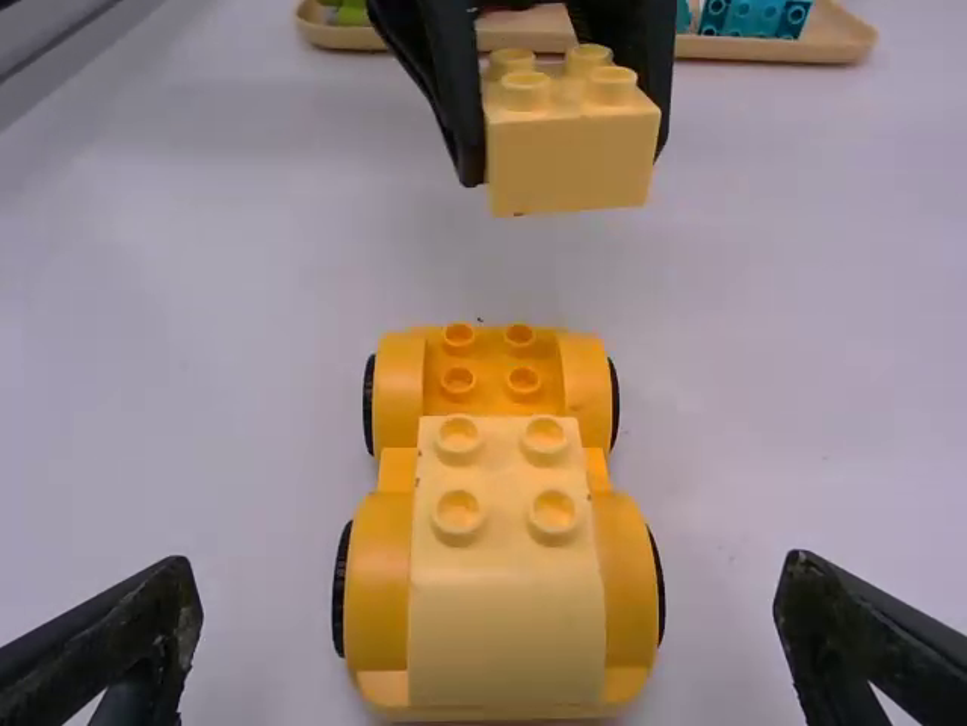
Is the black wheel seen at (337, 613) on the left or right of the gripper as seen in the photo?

Left

